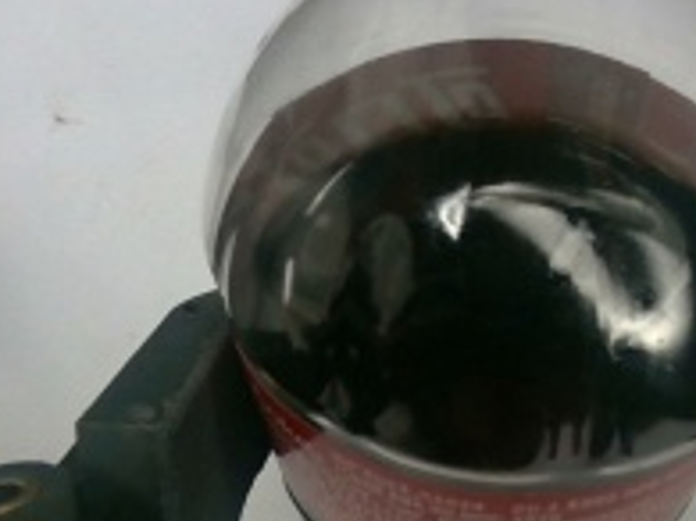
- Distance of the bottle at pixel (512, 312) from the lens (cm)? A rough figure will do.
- About 6 cm from the camera.
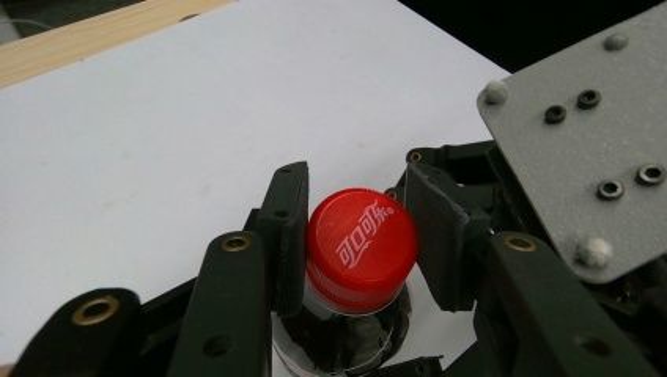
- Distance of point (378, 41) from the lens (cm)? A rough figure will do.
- About 43 cm from the camera.
